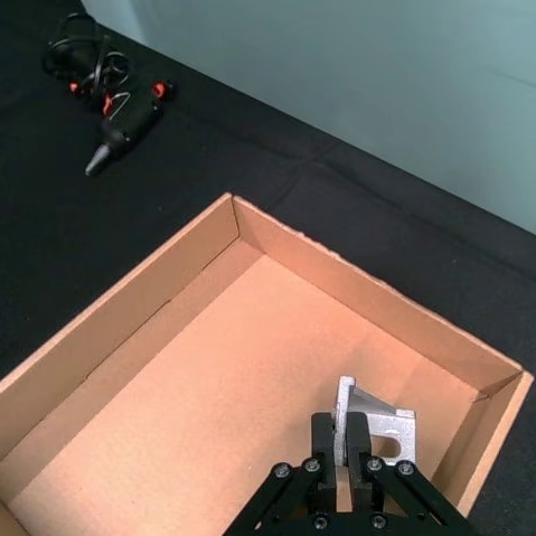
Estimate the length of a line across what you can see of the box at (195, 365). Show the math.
Physical size: about 24.4 cm
Edge pixels: (20, 365), (518, 365)
Size in pixels = 518 - 20 = 498 px
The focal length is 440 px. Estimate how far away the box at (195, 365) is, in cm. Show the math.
Depth = focal length * physical size / size in pixels = 440 * 24.4 / 498 = 21.6 cm
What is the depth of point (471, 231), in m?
0.314
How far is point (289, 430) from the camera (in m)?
0.233
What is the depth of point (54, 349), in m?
0.219
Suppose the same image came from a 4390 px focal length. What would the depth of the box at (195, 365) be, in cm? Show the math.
Depth = focal length * physical size / size in pixels = 4390 * 24.4 / 498 = 215.1 cm
